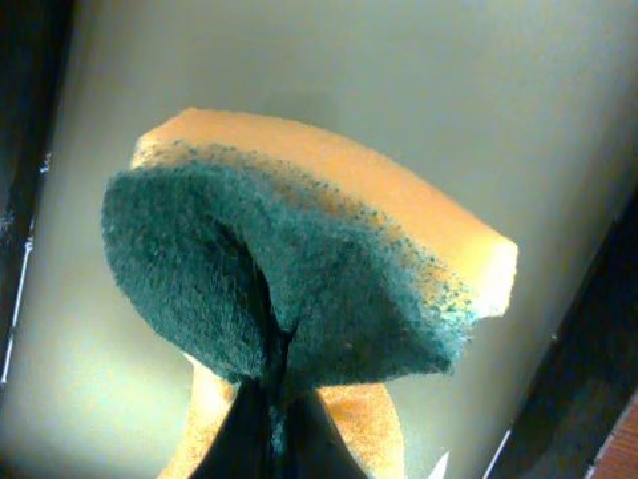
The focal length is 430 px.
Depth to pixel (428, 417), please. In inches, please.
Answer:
6.3 inches.
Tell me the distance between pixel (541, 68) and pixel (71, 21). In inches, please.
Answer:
5.7 inches.
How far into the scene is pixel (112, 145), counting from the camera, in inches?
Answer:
5.3 inches.
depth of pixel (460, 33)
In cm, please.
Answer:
13.4 centimeters.
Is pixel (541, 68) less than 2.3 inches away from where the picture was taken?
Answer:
No.
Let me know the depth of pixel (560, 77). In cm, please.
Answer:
13.8 centimeters.
